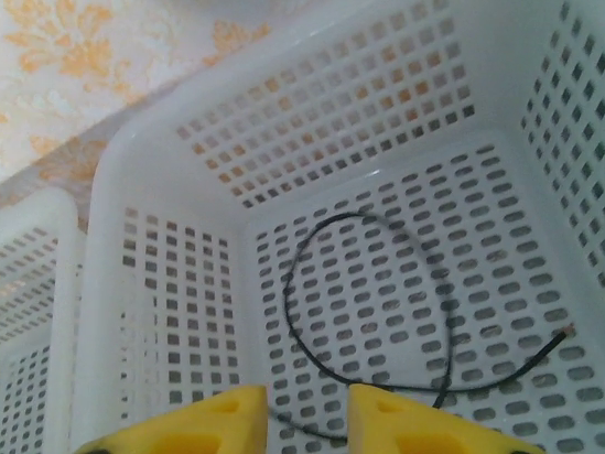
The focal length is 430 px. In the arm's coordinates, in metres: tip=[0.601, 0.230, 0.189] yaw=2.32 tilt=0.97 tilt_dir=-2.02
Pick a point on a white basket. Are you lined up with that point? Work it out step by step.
White basket: pixel (477, 114)
Spot straight below the gripper: (450, 421)
Error right in the image ≈ 0.041 m
Error up in the image ≈ 0.168 m
Image right, in the arm's axes = (cos(yaw), sin(yaw)) = (cos(2.32), sin(2.32)) = (-0.681, 0.732)
Image up, in the arm's axes = (-sin(yaw), cos(yaw)) = (-0.732, -0.681)
Move = error right × image right + error up × image up = 0.041 × (-0.681, 0.732) + 0.168 × (-0.732, -0.681) = (-0.151, -0.084) m
Goal = tip + move = (0.601, 0.230) + (-0.151, -0.084) = (0.450, 0.146) m
Distance to move = √((-0.151)² + (-0.084)²) = 0.173 m
Lined up (within 0.02 m)? 0.173 ≥ 0.02, so no
